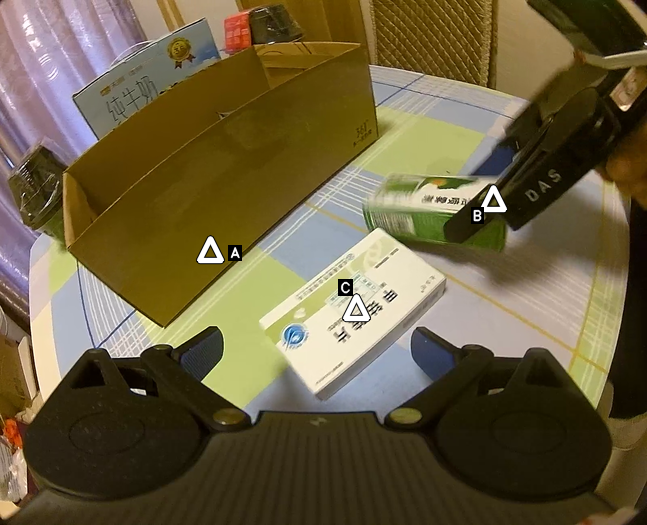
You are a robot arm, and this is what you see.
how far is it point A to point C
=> 13.9 cm
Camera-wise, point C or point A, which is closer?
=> point C
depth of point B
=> 14.8 cm
